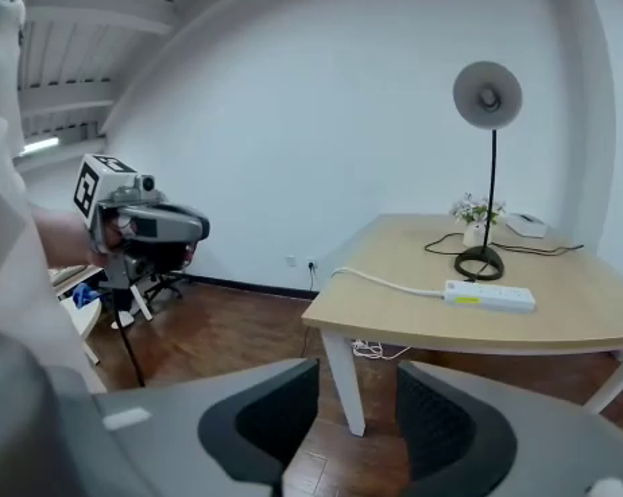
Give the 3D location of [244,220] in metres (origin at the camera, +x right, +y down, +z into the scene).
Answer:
(-0.560, -0.237, 1.716)

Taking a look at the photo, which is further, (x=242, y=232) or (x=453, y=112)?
(x=242, y=232)

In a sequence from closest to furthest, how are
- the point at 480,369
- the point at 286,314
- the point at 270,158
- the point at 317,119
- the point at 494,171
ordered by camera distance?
the point at 494,171 → the point at 480,369 → the point at 317,119 → the point at 270,158 → the point at 286,314

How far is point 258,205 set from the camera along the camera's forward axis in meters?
1.593

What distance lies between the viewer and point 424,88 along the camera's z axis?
813mm

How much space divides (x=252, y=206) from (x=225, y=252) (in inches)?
25.33

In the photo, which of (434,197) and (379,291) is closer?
(379,291)

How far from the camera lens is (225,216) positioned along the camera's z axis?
5.914 feet

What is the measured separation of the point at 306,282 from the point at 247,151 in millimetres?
1107

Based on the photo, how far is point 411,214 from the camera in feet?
3.517

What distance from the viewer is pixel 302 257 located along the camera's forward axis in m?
1.590

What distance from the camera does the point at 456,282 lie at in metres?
0.369

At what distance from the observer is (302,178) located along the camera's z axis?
133.8cm

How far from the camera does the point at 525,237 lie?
0.553 meters

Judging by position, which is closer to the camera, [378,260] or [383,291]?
[383,291]

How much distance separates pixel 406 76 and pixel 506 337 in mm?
1253

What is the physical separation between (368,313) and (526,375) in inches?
46.45

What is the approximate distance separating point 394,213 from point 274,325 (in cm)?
119.3

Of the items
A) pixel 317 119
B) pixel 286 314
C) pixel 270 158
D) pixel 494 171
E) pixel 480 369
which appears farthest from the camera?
pixel 286 314

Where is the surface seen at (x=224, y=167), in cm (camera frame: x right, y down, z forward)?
(-72.0, -65.4, 160.9)

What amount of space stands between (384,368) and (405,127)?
1346 mm

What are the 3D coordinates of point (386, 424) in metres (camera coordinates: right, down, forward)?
(0.301, 0.803, 0.685)

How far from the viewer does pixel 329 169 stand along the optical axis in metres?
1.228
